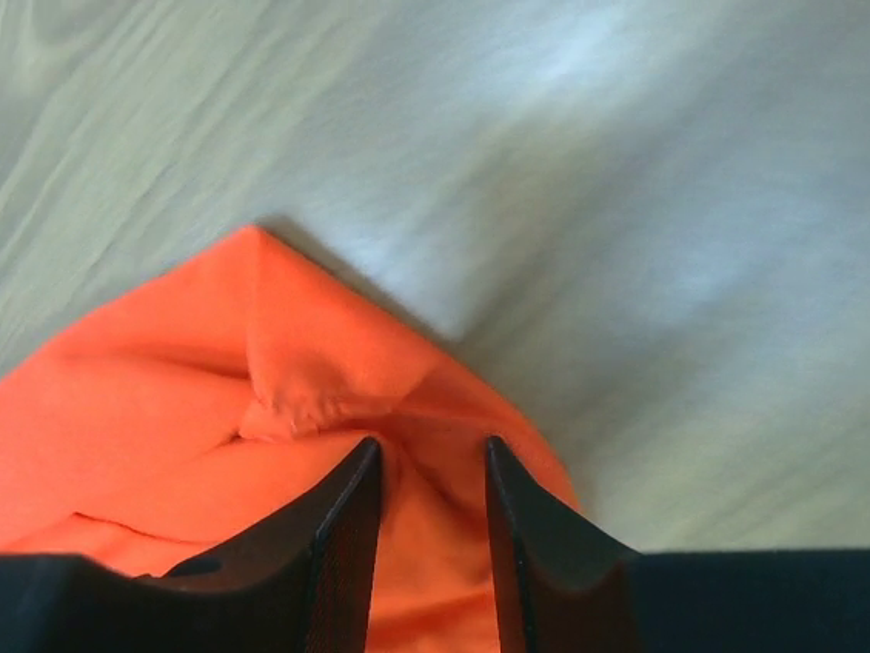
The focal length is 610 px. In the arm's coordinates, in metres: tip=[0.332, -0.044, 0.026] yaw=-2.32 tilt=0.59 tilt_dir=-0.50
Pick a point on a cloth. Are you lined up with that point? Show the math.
Cloth: pixel (100, 453)
Going straight down, the gripper lands at: (437, 438)
Gap right in the image ≈ -0.096 m
Gap up in the image ≈ -0.009 m
Image right, in the arm's axes = (cos(yaw), sin(yaw)) = (cos(-2.32), sin(-2.32)) = (-0.681, -0.732)
Image up, in the arm's axes = (-sin(yaw), cos(yaw)) = (0.732, -0.681)
Move = gap right × image right + gap up × image up = -0.096 × (-0.681, -0.732) + (-0.009) × (0.732, -0.681) = (0.059, 0.076) m
Goal = tip + move = (0.332, -0.044) + (0.059, 0.076) = (0.391, 0.032) m
Distance to move = √(0.059² + 0.076²) = 0.096 m
Lined up (within 0.02 m)? 0.096 ≥ 0.02, so no
